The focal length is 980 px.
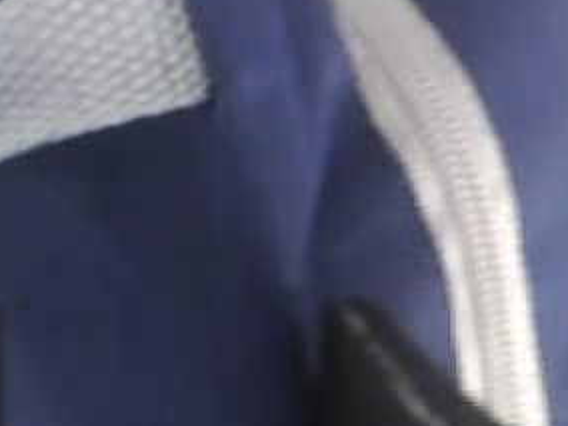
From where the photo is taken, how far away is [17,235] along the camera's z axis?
0.112 metres

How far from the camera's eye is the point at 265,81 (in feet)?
0.348

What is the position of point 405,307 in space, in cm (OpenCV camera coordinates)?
(1.5, 1.1, 12.7)

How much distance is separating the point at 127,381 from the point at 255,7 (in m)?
0.044

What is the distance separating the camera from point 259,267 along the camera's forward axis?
0.109m

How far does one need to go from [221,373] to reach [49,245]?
0.079 ft

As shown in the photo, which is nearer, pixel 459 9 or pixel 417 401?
pixel 417 401

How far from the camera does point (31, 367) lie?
9.8 cm

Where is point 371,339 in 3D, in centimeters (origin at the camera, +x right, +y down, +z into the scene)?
(0.9, 1.3, 10.6)

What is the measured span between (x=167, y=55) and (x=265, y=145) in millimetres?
15

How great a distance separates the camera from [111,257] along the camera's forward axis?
110mm

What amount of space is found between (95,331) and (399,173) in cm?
4.3

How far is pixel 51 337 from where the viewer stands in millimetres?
107

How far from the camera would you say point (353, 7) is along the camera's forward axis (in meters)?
0.123

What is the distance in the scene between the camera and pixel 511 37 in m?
0.137

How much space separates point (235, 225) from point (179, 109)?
0.014 meters

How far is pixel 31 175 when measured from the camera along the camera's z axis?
11.0 cm

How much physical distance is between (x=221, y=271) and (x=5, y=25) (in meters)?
0.035

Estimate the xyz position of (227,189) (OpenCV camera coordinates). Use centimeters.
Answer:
(-0.6, -0.3, 10.7)
